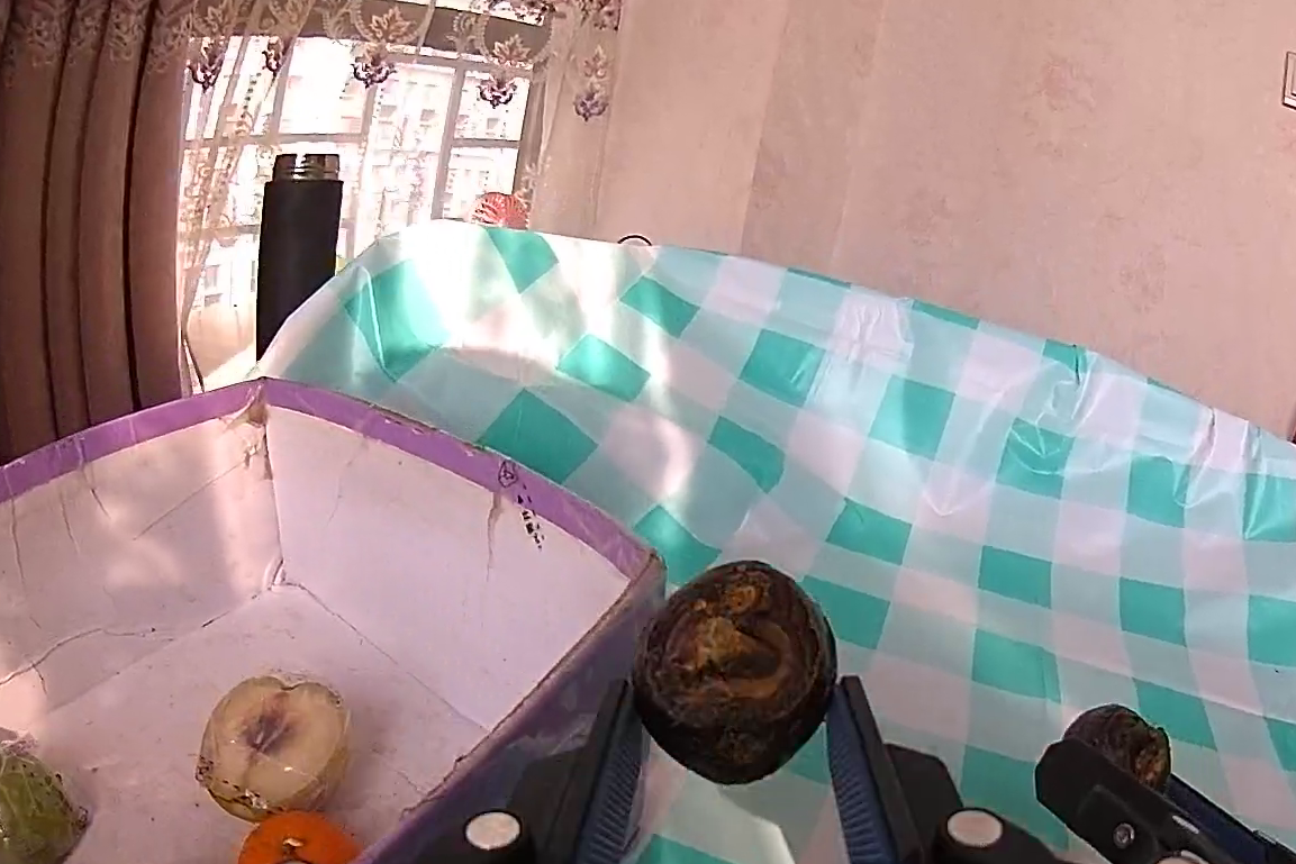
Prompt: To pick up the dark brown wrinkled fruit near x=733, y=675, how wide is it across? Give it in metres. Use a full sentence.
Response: The width of the dark brown wrinkled fruit near x=733, y=675 is 0.032 m.

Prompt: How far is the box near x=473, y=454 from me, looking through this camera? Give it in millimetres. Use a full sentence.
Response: The box near x=473, y=454 has a depth from the camera of 242 mm.

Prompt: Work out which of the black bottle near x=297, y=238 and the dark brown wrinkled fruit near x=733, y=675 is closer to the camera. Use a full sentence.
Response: Of the two, the black bottle near x=297, y=238 and the dark brown wrinkled fruit near x=733, y=675, the one nearest the camera is the dark brown wrinkled fruit.

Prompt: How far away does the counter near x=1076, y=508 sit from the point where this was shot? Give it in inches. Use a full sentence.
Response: Along the camera's viewing axis, the counter near x=1076, y=508 is 20.1 in out.

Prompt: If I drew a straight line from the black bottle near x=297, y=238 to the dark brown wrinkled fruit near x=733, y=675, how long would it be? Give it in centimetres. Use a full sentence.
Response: Between the black bottle near x=297, y=238 and the dark brown wrinkled fruit near x=733, y=675, the distance is 49.6 cm.

